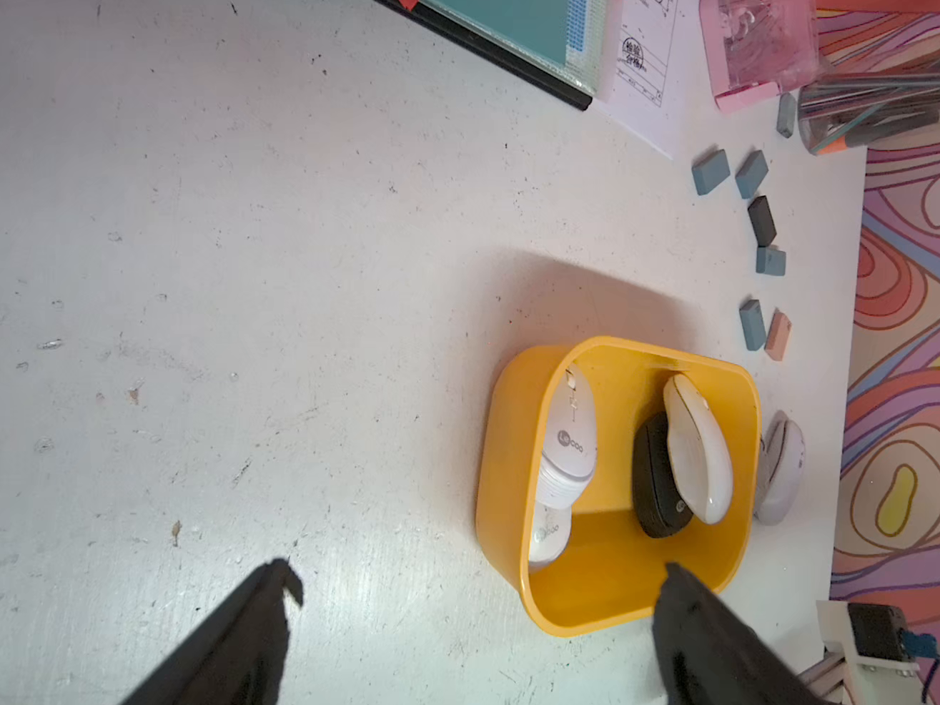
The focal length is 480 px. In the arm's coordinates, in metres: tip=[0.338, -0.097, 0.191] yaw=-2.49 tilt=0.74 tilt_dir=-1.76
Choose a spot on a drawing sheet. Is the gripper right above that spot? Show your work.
Drawing sheet: pixel (655, 52)
Where the gripper would land: (271, 430)
Error right in the picture: about 0.300 m
Error up in the picture: about 0.260 m
Picture right, in the arm's axes = (cos(yaw), sin(yaw)) = (cos(-2.49), sin(-2.49)) = (-0.795, -0.606)
Picture up, in the arm's axes = (-sin(yaw), cos(yaw)) = (0.606, -0.795)
Move = error right * picture right + error up * picture up = 0.300 * (-0.795, -0.606) + 0.260 * (0.606, -0.795) = (-0.081, -0.389) m
Target = tip + move = (0.338, -0.097) + (-0.081, -0.389) = (0.257, -0.486) m
Length of the move = sqrt((-0.081)^2 + (-0.389)^2) = 0.397 m
Lined up (within 0.02 m)? 0.397 >= 0.02, so no
